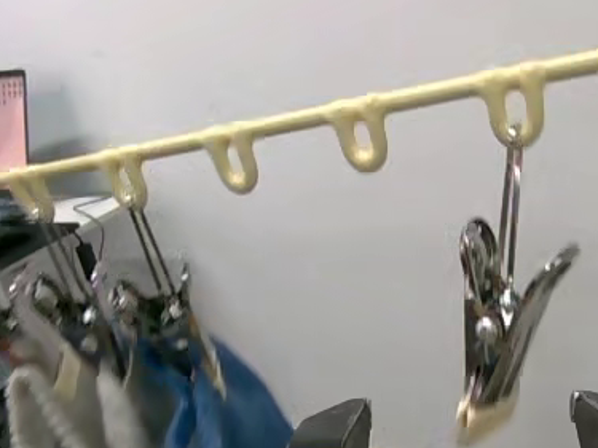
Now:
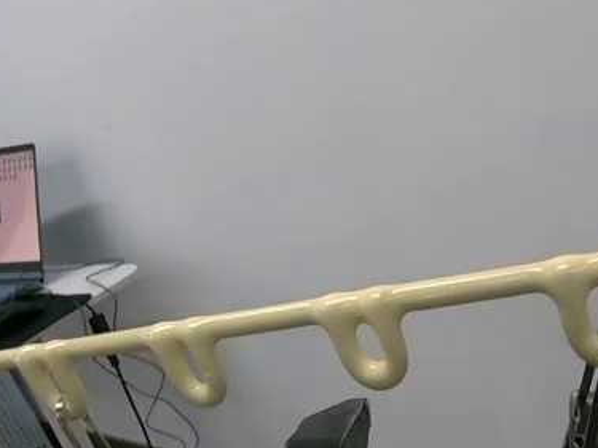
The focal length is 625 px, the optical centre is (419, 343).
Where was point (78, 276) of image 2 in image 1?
[65, 206]
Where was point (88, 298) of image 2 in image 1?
[76, 227]
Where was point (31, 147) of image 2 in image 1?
[21, 73]
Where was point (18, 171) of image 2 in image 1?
[7, 97]
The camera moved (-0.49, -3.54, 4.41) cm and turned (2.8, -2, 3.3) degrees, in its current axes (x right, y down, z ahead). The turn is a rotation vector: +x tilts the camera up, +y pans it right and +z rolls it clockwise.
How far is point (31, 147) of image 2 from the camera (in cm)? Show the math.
In image 1: (21, 73)
Lens distortion: too large to triangulate
Estimated depth ≈ 105.5 cm
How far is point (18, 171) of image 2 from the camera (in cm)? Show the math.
In image 1: (7, 97)
Lens distortion: too large to triangulate
Estimated depth ≈ 105.9 cm
